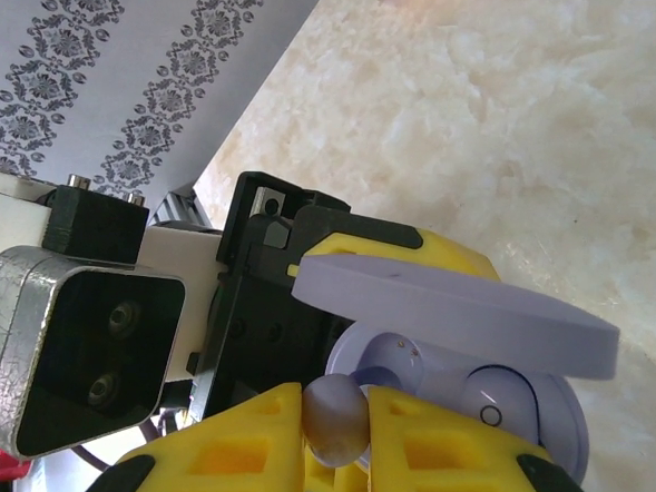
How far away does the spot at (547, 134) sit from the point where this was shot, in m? 0.309 meters
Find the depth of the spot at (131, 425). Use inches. 4.4 inches
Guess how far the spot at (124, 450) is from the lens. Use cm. 54.1 centimeters
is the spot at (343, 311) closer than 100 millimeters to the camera yes
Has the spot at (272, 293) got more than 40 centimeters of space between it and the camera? no
